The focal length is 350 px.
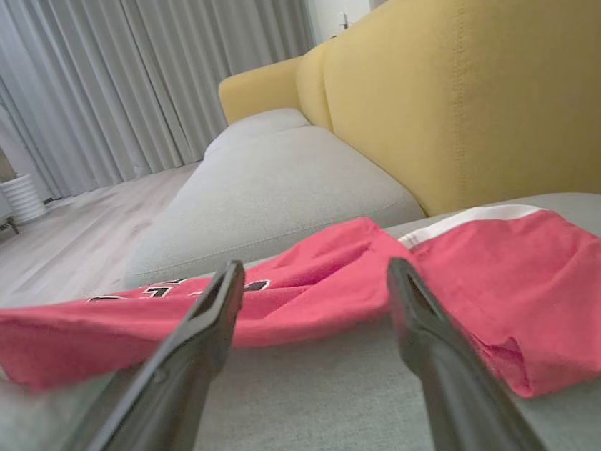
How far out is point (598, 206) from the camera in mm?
384

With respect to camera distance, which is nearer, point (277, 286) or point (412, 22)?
point (277, 286)

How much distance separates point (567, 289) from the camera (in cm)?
19.7

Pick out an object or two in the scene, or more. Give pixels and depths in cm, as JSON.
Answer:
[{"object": "garment", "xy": [531, 285], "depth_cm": 21.0}, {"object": "yellow sofa backrest", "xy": [481, 77], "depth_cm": 48.9}]

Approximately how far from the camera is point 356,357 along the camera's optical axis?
23.8 centimetres

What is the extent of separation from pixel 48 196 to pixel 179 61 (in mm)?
1896

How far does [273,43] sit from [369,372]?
145.45 inches

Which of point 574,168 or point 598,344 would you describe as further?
point 574,168

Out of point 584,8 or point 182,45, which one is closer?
point 584,8

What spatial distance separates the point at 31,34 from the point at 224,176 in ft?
11.427

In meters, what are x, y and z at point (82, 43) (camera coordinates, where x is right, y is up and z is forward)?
(-1.956, 1.636, 3.245)

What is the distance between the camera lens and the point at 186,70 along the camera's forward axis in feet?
11.214

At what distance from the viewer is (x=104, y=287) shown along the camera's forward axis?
1395mm

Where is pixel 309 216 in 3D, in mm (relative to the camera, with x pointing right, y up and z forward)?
(15, 16, 612)

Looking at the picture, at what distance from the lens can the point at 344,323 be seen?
23.5 cm

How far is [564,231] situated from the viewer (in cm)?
25.8

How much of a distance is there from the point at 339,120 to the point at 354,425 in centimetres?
127.8

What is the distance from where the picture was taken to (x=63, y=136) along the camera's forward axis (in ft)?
11.435
